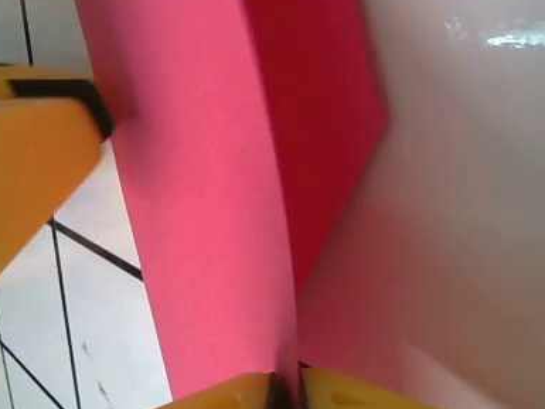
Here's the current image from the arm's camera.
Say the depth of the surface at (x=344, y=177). about 106 millimeters
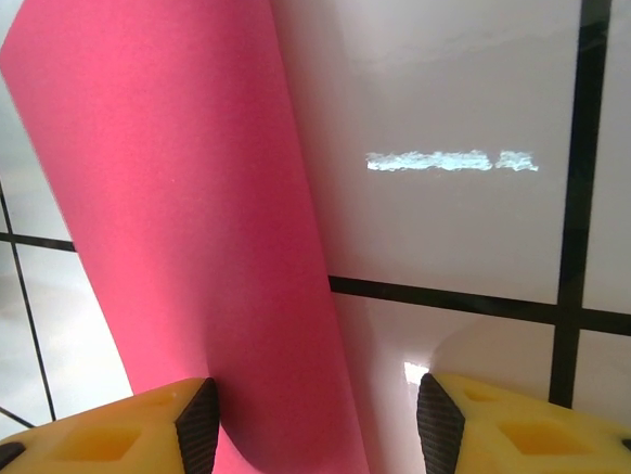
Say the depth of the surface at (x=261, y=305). about 93 millimeters
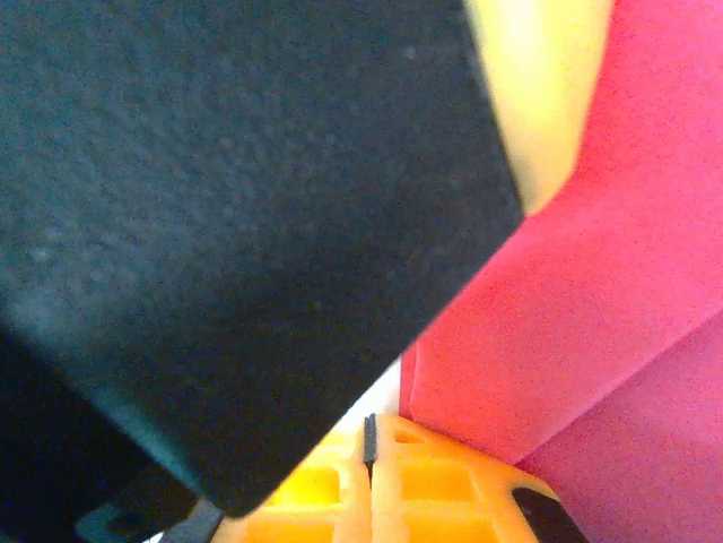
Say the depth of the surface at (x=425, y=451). about 73 millimeters
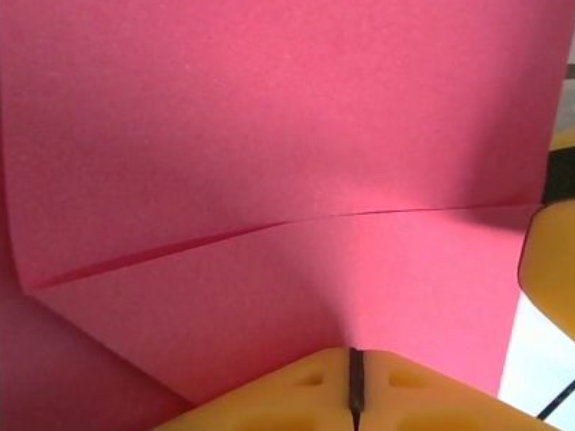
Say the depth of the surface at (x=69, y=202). about 64 millimeters
